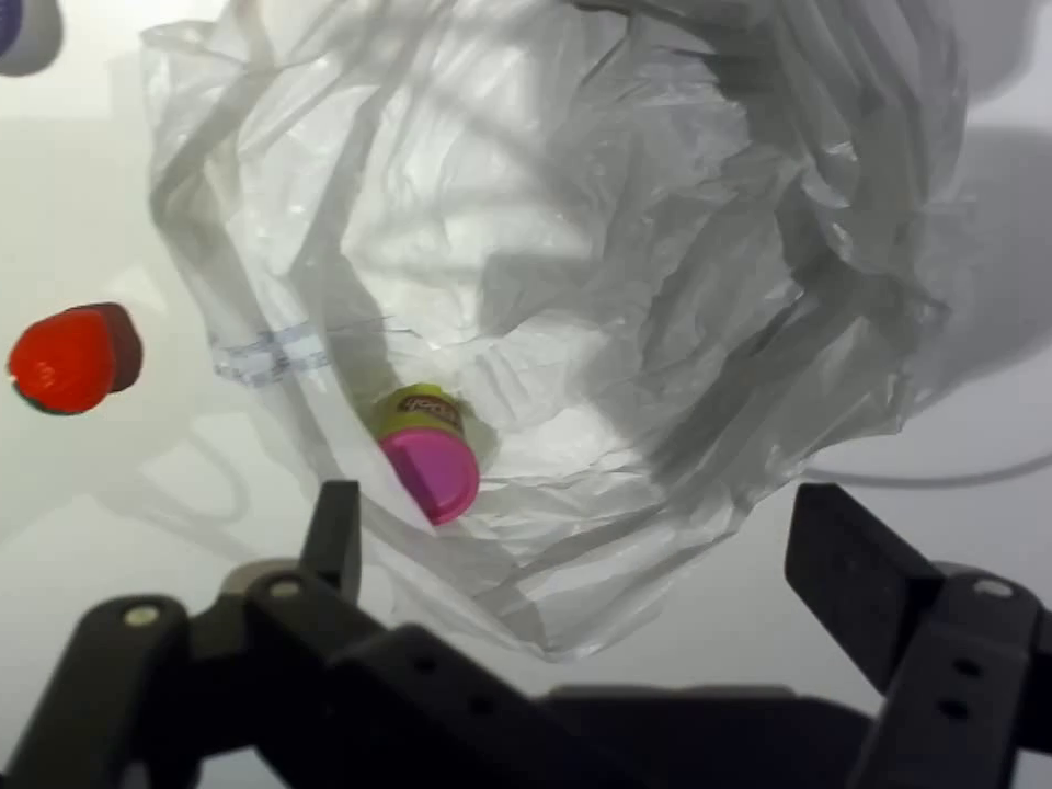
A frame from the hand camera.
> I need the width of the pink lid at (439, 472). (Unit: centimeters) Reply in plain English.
The span of the pink lid at (439, 472) from edge to edge is 3.2 cm.
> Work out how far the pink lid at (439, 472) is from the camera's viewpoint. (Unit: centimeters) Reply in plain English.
The pink lid at (439, 472) has a depth from the camera of 34.5 cm.
